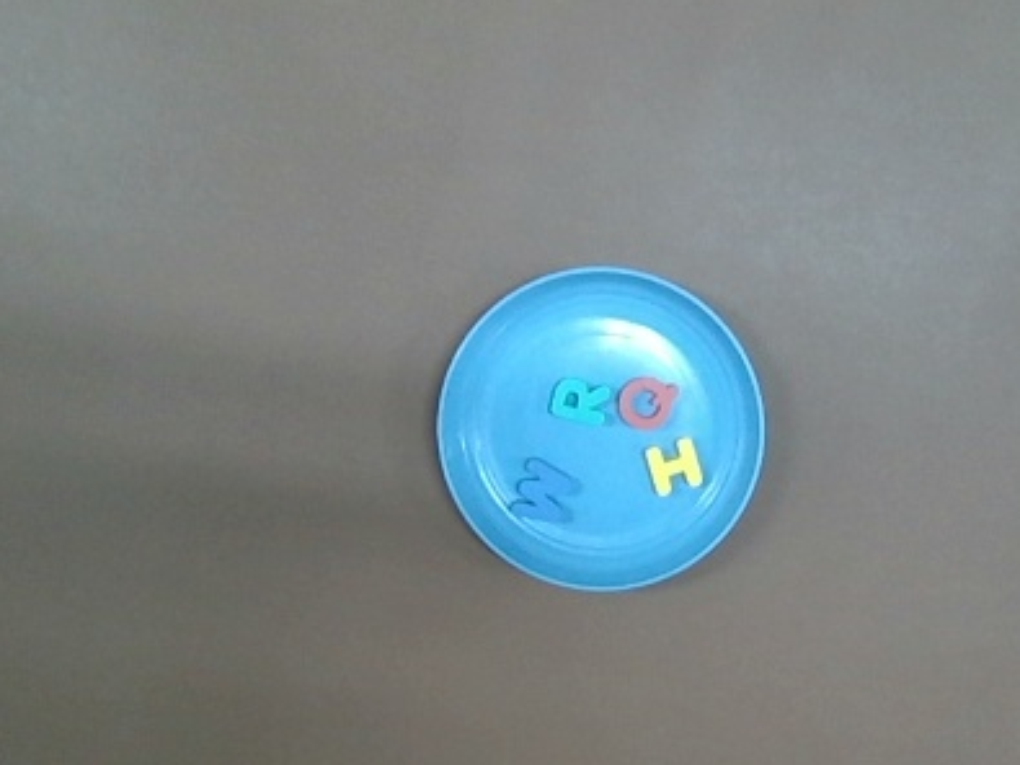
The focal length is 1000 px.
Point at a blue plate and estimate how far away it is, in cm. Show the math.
Location: (597, 425)
Opposite edges: (437, 429), (763, 429)
Apparent size = 763 - 437 = 326 px
Actual size ~ 19.7 cm
Depth = focal length * actual size / apparent size = 1000 * 19.7 / 326 = 60.4 cm
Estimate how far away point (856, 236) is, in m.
0.609
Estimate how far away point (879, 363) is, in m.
0.621
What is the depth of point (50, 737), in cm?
65.9
